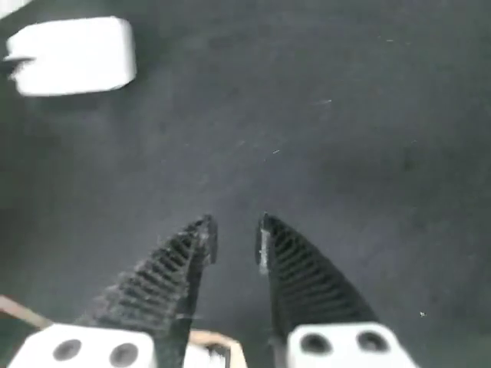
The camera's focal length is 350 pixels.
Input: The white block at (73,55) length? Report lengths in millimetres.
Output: 60
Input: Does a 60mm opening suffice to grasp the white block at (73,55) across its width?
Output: Yep.
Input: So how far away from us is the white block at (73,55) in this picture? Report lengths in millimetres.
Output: 183
